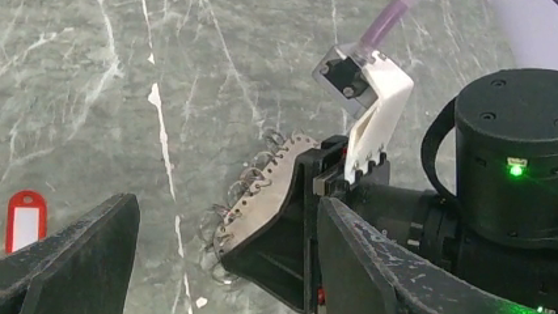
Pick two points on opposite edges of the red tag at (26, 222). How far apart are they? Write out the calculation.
True span ~ 2.3 cm
Edge pixels: (7, 222), (46, 222)
Span in the image = 46 - 7 = 39 px
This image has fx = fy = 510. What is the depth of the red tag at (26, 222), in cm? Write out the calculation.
Depth = focal length * true span / span in the image = 510 * 2.3 / 39 = 30.1 cm
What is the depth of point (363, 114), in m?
0.272
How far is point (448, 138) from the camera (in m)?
0.592
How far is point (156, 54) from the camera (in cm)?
43.1
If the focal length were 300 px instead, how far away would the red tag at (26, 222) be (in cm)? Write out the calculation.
Depth = focal length * true span / span in the image = 300 * 2.3 / 39 = 17.7 cm
